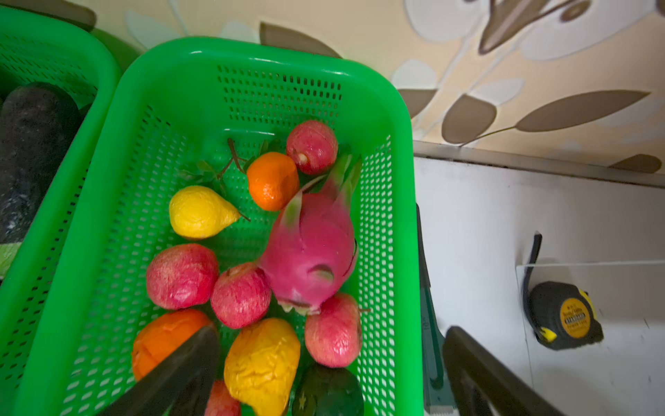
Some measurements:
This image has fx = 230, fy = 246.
1. If this photo were rotated 180 degrees, which side of the dragon fruit at (308,259) would the tape measure be on: left or right?
[A] right
[B] left
[B]
2. Which direction should the tape measure be nudged, right or left, to bring it sideways toward the dragon fruit at (308,259) in the picture?
[A] right
[B] left
[B]
